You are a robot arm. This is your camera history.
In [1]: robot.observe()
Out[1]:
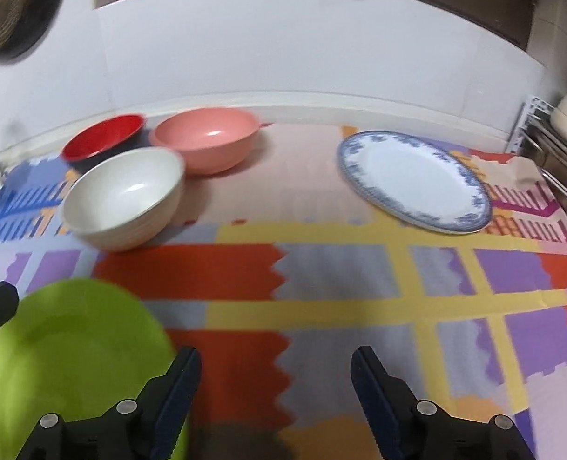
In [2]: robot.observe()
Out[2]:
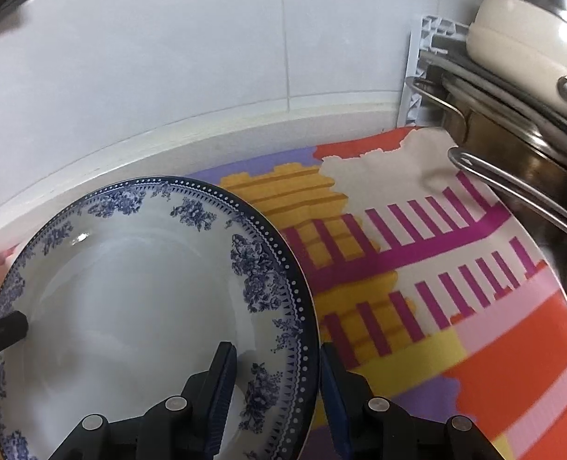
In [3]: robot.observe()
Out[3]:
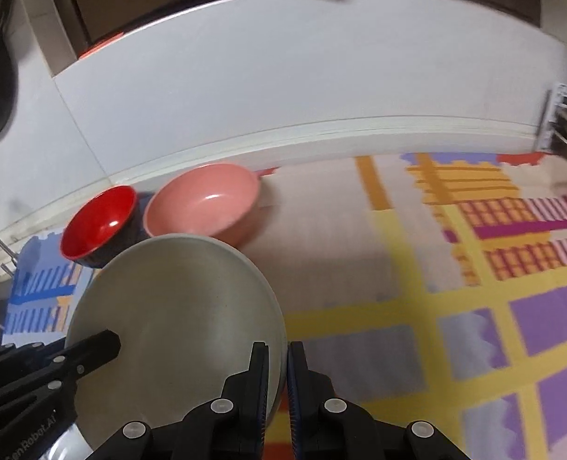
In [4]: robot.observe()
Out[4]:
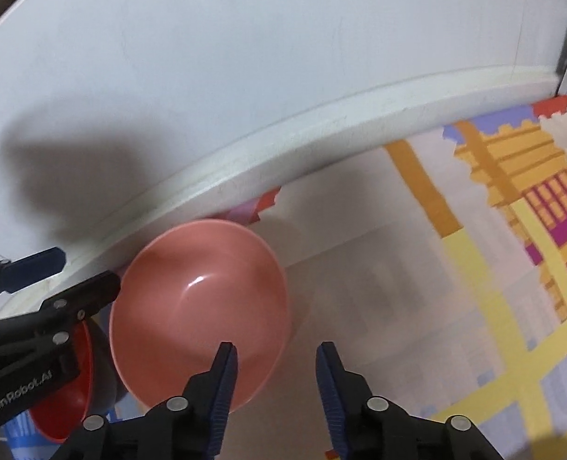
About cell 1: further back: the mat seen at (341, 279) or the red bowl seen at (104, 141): The red bowl
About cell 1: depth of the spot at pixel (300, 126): 16.0 inches
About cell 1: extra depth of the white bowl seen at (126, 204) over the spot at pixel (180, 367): 7.5 inches
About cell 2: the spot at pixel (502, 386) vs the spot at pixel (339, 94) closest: The spot at pixel (502, 386)
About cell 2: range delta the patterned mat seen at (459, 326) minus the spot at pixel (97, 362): 2.1 inches
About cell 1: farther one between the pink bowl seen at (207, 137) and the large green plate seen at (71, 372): The pink bowl
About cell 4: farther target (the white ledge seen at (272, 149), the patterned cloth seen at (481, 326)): The white ledge
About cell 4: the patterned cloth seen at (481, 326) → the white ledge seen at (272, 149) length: 8.0 inches
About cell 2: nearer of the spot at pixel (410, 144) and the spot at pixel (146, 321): The spot at pixel (146, 321)
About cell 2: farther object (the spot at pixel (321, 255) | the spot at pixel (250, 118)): The spot at pixel (250, 118)
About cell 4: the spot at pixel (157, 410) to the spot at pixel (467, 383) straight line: 7.3 inches
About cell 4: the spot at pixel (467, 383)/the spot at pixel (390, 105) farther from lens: The spot at pixel (390, 105)
